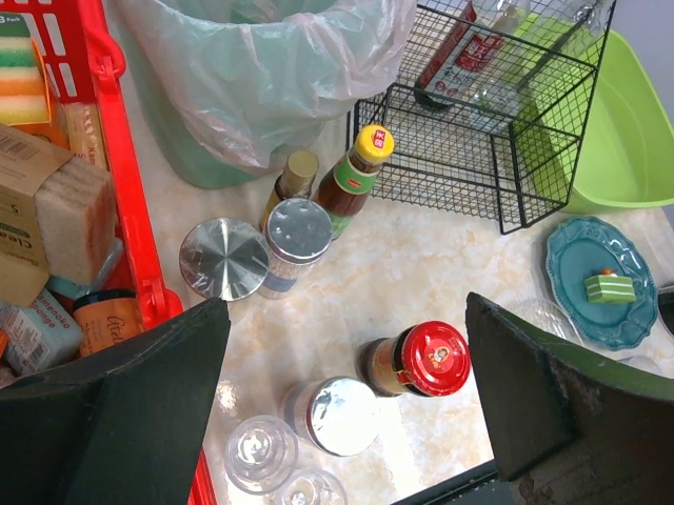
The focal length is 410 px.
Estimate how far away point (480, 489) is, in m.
0.47
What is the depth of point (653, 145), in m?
0.71
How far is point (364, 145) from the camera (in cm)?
35.1
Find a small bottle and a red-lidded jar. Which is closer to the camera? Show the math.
Small bottle: pixel (348, 184), depth ~ 39.4 cm
Red-lidded jar: pixel (424, 362), depth ~ 35.8 cm
Depths: 35.8 < 39.4
Closer: red-lidded jar
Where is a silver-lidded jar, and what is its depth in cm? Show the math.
Location: (333, 412)
Opposite edges: (330, 379), (330, 452)
Apparent size = 452 - 379 = 73 px
Actual size ~ 5.2 cm
Depth = focal length * actual size / apparent size = 410 * 5.2 / 73 = 29.2 cm
